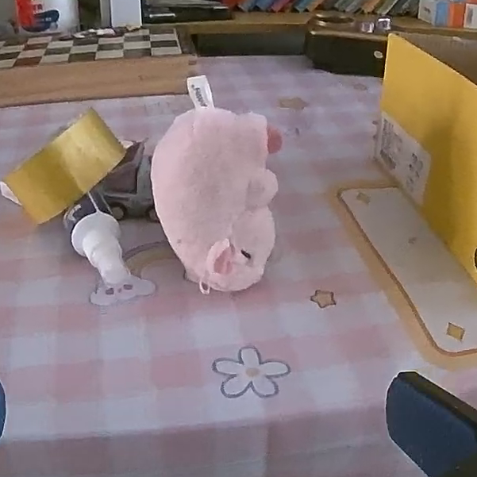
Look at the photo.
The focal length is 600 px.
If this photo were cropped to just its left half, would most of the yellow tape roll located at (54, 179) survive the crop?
yes

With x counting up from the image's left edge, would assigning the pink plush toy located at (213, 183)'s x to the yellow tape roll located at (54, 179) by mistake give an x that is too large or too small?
too large

